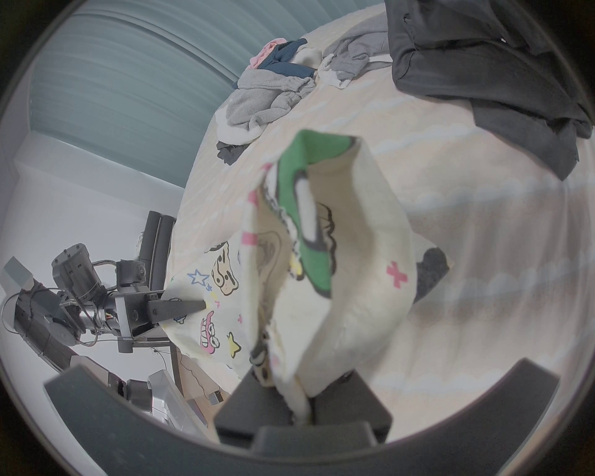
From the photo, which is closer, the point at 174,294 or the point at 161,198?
the point at 174,294

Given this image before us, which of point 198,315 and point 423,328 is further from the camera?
point 198,315

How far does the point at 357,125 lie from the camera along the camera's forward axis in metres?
0.178

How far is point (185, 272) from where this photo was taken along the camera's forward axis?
17.2 cm

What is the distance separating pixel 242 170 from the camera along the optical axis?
12.86 inches

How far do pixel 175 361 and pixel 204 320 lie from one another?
8.108 feet

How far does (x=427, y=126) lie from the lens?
0.400ft

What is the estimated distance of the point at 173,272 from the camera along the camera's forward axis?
1.737 ft

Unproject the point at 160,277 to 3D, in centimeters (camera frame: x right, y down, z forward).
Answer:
(-156.5, 44.4, 146.7)

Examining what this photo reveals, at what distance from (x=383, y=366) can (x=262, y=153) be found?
1.200ft

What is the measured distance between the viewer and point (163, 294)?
0.528ft

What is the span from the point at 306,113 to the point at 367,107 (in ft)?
0.387

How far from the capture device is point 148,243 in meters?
1.463

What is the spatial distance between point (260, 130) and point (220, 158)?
193mm

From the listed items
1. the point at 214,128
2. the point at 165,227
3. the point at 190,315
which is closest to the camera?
the point at 190,315

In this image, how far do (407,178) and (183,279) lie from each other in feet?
0.895

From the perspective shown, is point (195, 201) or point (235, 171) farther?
point (195, 201)

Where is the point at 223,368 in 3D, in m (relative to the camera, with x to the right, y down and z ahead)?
(-0.137, 0.243, 0.233)

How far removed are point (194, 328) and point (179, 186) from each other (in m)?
2.524

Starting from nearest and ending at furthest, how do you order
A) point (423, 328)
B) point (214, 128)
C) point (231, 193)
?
1. point (423, 328)
2. point (231, 193)
3. point (214, 128)

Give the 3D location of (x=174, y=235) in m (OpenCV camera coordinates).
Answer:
(-0.596, -0.016, 0.666)

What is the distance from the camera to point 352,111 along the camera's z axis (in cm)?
18.7

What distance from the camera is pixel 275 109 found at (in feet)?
0.947
